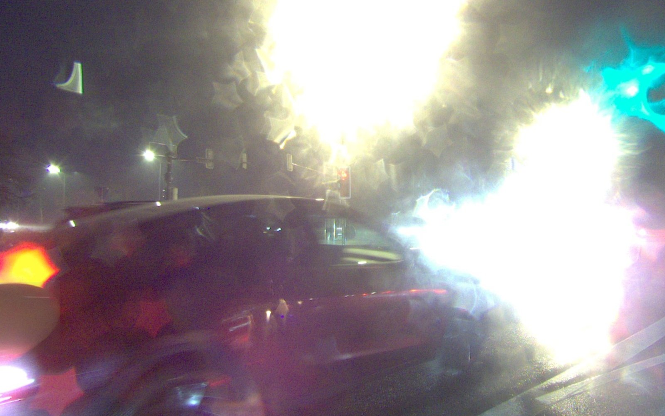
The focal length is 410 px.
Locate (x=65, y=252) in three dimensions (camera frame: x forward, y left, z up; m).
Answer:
(1.97, 1.34, -0.21)

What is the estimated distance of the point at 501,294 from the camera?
306 inches

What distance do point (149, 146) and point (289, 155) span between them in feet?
37.8

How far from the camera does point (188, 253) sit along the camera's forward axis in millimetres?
3735

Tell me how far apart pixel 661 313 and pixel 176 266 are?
23.4ft

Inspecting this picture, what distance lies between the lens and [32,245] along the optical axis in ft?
6.34

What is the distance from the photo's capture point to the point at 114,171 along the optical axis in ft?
226

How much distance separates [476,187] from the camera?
45.4m

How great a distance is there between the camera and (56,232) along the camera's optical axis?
6.83 ft

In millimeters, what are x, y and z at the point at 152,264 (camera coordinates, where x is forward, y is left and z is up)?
(3490, 1583, -473)

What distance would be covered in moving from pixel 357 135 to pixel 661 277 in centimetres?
1079

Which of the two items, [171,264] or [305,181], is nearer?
[171,264]

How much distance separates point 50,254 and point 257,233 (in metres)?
1.18

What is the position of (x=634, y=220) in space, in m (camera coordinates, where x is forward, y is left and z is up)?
(79.28, -55.73, -2.15)

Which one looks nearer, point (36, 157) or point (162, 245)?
point (162, 245)

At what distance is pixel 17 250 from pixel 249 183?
5190 cm

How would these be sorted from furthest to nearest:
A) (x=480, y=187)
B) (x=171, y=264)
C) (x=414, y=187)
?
(x=414, y=187)
(x=480, y=187)
(x=171, y=264)

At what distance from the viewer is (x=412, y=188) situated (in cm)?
4992

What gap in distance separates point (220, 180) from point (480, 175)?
119 ft

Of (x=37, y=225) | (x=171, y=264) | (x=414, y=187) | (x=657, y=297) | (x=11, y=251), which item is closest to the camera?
(x=11, y=251)

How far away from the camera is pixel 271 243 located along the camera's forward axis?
2.30 meters

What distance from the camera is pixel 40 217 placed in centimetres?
212

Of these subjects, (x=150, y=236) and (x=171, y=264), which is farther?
(x=171, y=264)
